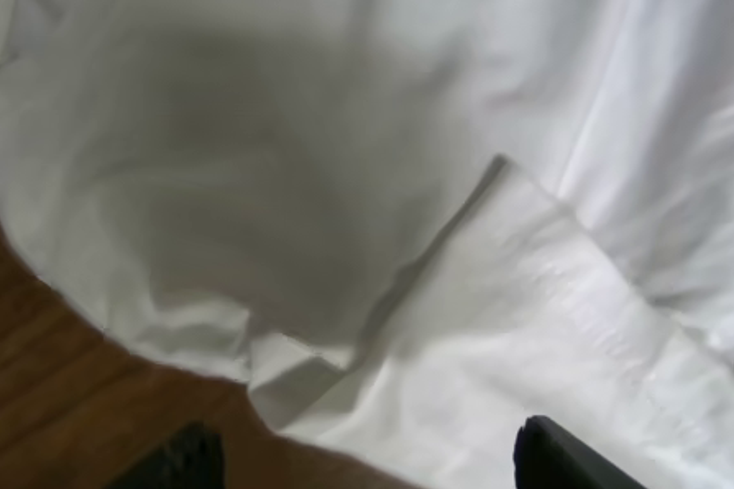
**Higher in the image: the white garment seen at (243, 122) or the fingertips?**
the white garment seen at (243, 122)

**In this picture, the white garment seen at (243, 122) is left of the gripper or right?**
left

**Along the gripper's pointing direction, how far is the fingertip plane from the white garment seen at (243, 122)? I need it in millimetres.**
111 millimetres

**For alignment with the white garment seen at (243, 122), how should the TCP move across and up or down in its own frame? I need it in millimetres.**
left by 42 millimetres; up by 34 millimetres

